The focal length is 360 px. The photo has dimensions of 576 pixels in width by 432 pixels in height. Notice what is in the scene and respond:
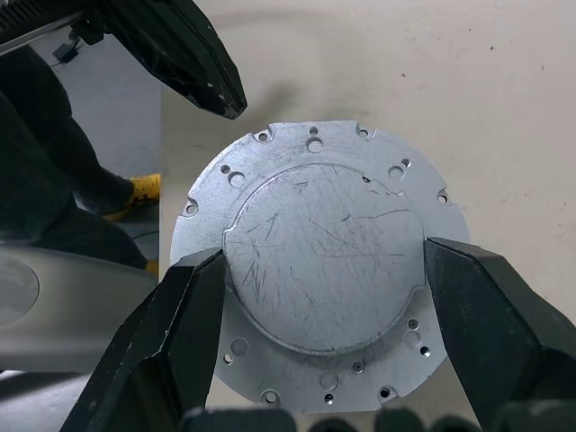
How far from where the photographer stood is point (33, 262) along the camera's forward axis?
0.27 metres

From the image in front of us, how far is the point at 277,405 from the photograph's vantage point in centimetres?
9.3

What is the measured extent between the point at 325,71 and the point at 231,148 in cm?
12.5

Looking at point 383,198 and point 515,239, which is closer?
point 383,198

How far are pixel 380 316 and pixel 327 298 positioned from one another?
15 mm

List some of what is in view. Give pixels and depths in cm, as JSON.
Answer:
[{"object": "lid", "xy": [319, 262], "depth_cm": 9.8}]

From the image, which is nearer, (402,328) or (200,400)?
(200,400)

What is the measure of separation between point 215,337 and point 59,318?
25.2 centimetres

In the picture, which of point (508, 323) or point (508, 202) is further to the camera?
point (508, 202)

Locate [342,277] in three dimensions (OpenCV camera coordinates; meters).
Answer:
(0.016, 0.017, 0.097)

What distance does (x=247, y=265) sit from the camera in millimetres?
98

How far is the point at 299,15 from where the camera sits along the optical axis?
234 millimetres

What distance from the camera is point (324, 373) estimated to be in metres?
0.09

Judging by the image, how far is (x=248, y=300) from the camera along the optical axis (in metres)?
0.10

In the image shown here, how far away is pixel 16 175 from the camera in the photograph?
0.50 metres

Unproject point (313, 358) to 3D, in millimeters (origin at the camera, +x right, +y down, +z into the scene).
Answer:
(8, 38, 94)

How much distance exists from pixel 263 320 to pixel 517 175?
0.14 m

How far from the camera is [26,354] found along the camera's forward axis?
0.874 feet
